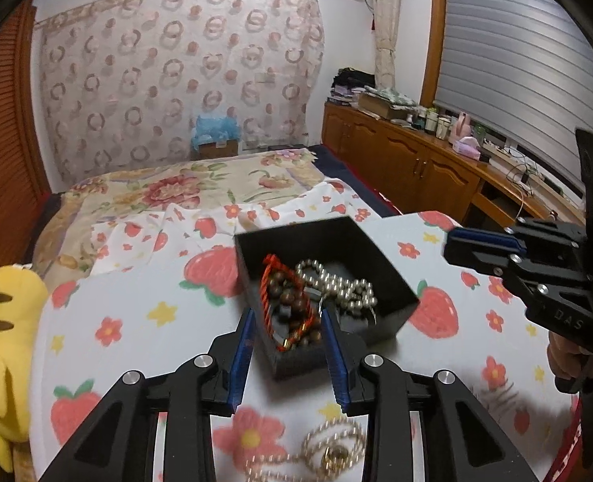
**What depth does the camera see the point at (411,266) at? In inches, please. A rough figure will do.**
12

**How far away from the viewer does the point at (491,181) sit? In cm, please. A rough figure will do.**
91

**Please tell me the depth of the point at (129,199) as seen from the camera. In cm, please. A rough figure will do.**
88

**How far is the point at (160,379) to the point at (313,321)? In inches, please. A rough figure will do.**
5

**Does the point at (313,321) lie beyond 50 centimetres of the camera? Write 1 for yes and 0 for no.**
0

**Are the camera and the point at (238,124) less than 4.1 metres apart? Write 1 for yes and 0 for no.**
1

